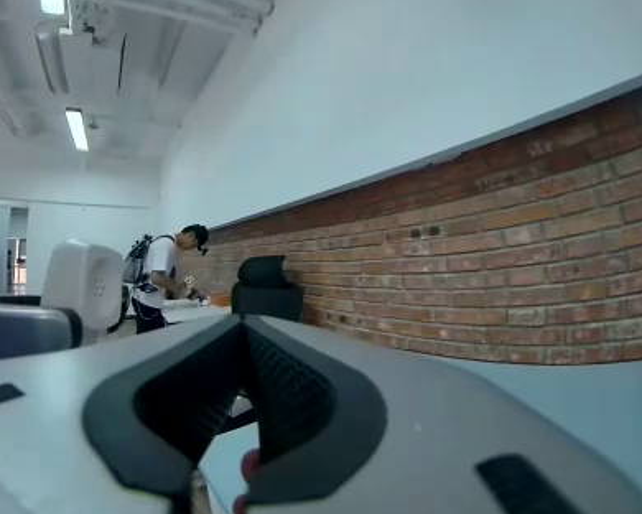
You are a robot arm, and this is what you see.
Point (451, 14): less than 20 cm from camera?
No.
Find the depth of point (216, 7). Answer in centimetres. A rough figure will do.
I'd estimate 102 cm.
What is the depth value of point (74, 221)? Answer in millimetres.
That's 2850 mm.
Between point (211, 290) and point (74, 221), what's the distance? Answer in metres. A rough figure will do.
It comes to 3.09 m.
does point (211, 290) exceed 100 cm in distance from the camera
Yes.
